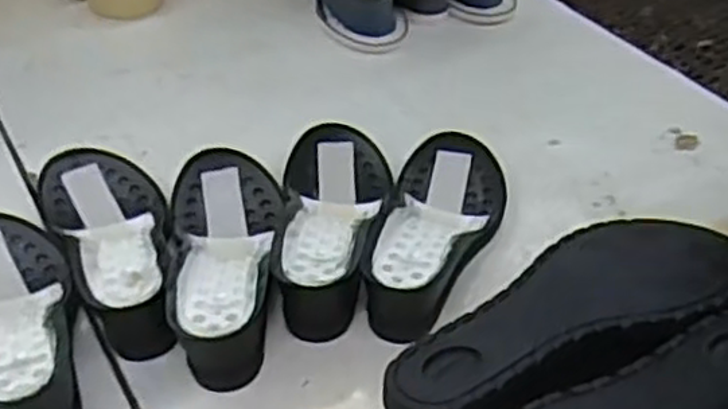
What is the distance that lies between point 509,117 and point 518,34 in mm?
190

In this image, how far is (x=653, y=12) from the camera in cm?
116.0

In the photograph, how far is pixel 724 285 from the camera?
475mm

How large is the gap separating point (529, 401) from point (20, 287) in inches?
16.95

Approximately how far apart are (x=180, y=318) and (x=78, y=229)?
0.187 m

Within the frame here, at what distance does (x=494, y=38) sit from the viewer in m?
1.014

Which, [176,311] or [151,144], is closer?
[176,311]

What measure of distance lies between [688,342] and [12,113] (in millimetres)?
675

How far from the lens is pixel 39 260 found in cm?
70.7

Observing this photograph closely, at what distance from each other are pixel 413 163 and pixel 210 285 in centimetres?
24.0

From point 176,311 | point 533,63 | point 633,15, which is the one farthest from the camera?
point 633,15

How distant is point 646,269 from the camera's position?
487 millimetres

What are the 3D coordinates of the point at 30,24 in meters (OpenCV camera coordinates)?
(-0.363, -0.196, 1.019)

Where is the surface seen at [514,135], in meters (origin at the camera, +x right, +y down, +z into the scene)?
(0.143, -0.065, 0.843)

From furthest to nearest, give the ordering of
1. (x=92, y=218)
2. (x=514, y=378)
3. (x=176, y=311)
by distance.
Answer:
(x=92, y=218) → (x=176, y=311) → (x=514, y=378)

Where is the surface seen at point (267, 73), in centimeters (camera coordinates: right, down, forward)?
(-9.7, -13.3, 92.8)

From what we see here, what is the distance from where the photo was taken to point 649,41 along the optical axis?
1103mm

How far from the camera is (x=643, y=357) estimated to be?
437 mm

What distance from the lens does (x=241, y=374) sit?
2.032 ft

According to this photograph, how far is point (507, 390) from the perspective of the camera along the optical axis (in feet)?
1.375

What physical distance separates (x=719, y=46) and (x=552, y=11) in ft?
0.690

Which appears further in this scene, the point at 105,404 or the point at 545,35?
the point at 545,35

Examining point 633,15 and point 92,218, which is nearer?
point 92,218
